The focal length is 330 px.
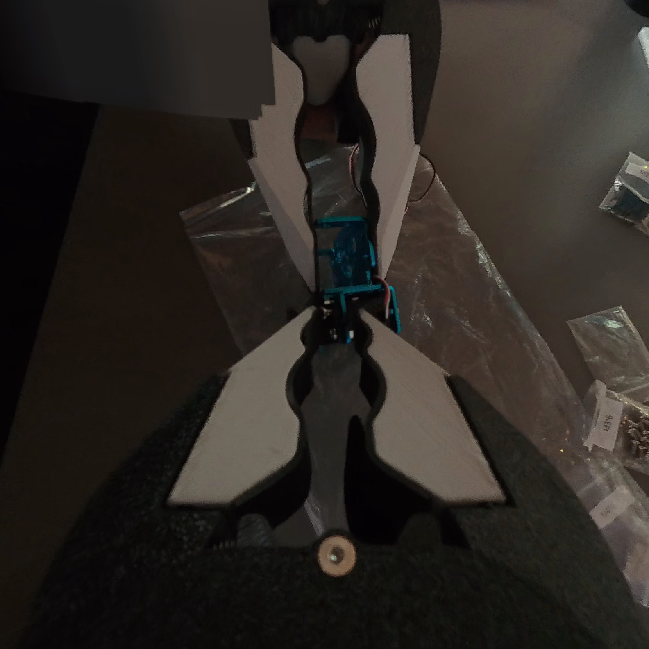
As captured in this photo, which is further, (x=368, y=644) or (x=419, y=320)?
(x=419, y=320)

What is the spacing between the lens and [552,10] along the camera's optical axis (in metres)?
0.291

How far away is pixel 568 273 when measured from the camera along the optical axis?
0.215 metres

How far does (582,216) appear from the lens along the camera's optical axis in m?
0.228

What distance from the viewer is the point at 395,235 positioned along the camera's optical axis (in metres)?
0.162

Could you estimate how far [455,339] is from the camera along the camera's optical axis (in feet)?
0.666

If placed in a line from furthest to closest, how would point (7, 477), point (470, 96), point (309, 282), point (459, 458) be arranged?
point (470, 96), point (7, 477), point (309, 282), point (459, 458)

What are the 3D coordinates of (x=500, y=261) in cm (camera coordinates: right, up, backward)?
(12.1, 4.1, -21.9)

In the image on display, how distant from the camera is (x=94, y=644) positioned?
0.137ft

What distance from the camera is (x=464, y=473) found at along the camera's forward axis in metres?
0.065

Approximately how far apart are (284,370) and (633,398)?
0.221 metres

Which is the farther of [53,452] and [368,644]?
[53,452]

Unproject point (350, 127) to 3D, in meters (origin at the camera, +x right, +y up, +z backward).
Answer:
(0.015, 0.098, -0.173)

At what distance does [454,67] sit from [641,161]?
15.9 cm

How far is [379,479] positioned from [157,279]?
0.204 meters

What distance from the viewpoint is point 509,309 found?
20.8cm

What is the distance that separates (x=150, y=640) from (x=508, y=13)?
0.433 meters

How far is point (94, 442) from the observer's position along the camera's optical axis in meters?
0.191

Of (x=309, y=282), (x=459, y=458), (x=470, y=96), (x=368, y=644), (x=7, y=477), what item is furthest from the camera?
(x=470, y=96)

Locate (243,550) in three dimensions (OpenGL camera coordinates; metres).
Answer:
(-0.013, -0.036, -0.051)

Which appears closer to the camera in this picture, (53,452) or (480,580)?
(480,580)

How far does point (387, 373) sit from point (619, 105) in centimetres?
32.7

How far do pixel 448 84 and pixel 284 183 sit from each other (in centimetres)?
20.9
